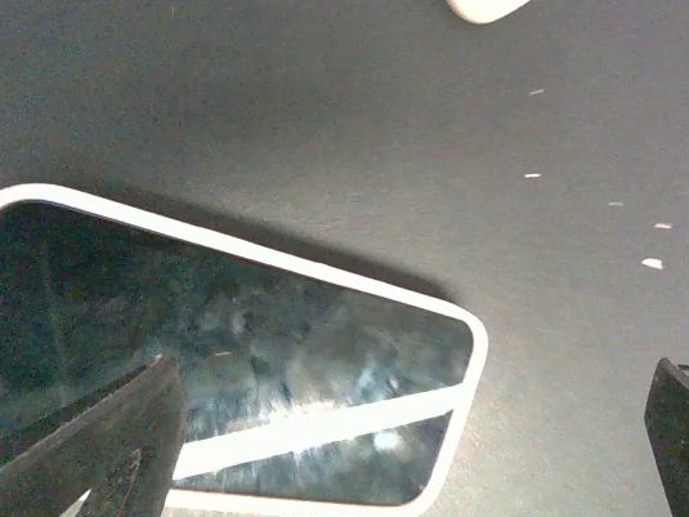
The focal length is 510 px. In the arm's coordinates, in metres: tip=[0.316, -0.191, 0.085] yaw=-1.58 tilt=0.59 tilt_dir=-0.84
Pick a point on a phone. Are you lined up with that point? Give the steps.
Phone: at (332, 379)
Where the gripper would land: (321, 311)
Offset right in the image ≈ 0.003 m
Offset up in the image ≈ -0.022 m
Image right, in the arm's axes = (cos(yaw), sin(yaw)) = (cos(-1.58), sin(-1.58)) = (-0.009, -1.000)
Image up, in the arm's axes = (-sin(yaw), cos(yaw)) = (1.000, -0.009)
Move = offset right * image right + offset up * image up = 0.003 * (-0.009, -1.000) + (-0.022) * (1.000, -0.009) = (-0.022, -0.003) m
New position = tip + move = (0.316, -0.191) + (-0.022, -0.003) = (0.294, -0.194) m
Distance to move = sqrt((-0.022)^2 + (-0.003)^2) = 0.022 m
Lined up (within 0.02 m)? 0.022 >= 0.02, so no
